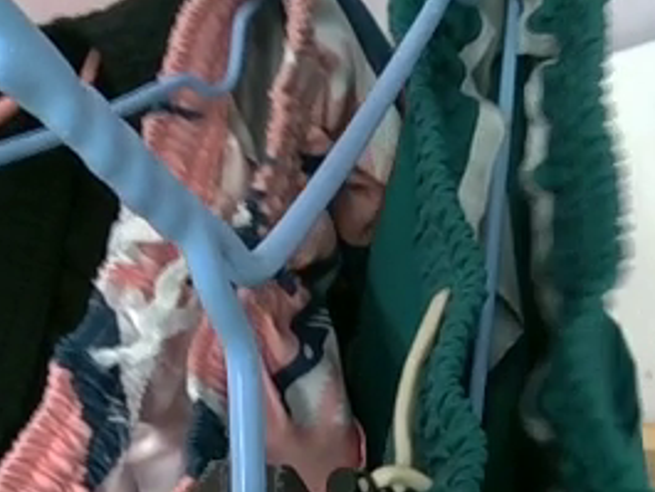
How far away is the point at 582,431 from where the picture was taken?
180 millimetres

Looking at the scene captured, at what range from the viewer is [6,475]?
0.21 meters

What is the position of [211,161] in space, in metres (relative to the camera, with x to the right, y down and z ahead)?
(-0.031, -0.021, 0.250)

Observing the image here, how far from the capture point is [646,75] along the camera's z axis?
2.334ft

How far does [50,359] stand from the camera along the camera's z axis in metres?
0.24

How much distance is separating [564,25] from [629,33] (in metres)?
0.57

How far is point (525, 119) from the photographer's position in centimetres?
19.9

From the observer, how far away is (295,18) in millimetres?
258

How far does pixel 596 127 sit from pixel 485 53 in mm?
28

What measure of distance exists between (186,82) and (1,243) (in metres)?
0.06

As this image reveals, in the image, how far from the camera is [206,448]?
23.3 cm

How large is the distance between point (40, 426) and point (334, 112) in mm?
116

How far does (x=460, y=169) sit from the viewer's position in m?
0.20

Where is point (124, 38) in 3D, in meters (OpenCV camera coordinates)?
(-0.057, -0.057, 0.268)

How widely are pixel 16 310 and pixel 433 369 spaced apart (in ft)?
0.38

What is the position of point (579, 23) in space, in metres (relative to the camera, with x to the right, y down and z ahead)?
(0.047, -0.041, 0.190)

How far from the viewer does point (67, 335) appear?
0.24 meters
